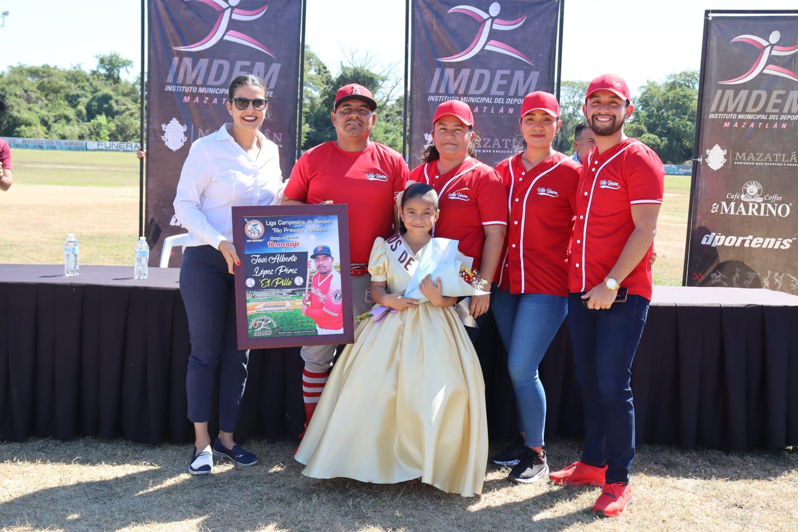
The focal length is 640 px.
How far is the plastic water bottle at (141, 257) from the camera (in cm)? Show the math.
Endpoints: (142, 236), (140, 279)
Real span ≈ 26.0 cm
Apparent span = sqrt((142 - 140)^2 + (279 - 236)^2) = 43 px
Distance from the camera = focal length * real span / apparent span = 640 * 26.0 / 43 = 387.0 cm
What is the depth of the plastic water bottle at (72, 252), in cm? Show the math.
Endpoints: (70, 233), (71, 276)
Real span ≈ 25.7 cm
Apparent span = sqrt((71 - 70)^2 + (276 - 233)^2) = 43 px
Distance from the camera = focal length * real span / apparent span = 640 * 25.7 / 43 = 382.5 cm
